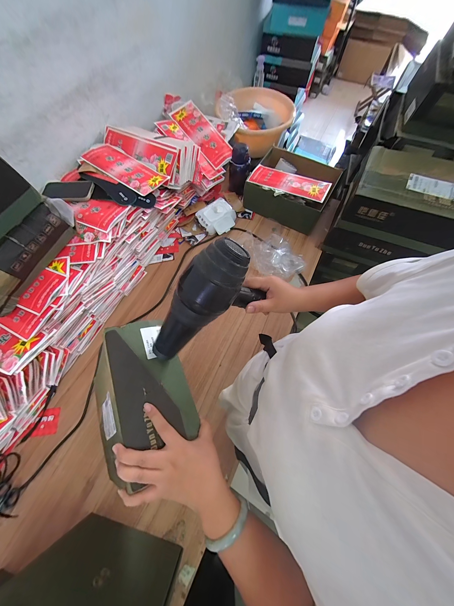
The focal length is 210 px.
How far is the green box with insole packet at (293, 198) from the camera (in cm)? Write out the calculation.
Edge pixels: (251, 173), (325, 206)
Actual size ≈ 34.3 cm
Size in the image = √((325 - 251)² + (206 - 173)²) = 81 px
Distance = focal length · actual size / size in the image = 210 · 34.3 / 81 = 88.9 cm
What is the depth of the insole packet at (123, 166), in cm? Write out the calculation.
Edge pixels: (86, 151), (158, 187)
Actual size ≈ 27.1 cm
Size in the image = √((158 - 86)² + (187 - 151)²) = 80 px
Distance = focal length · actual size / size in the image = 210 · 27.1 / 80 = 71.1 cm
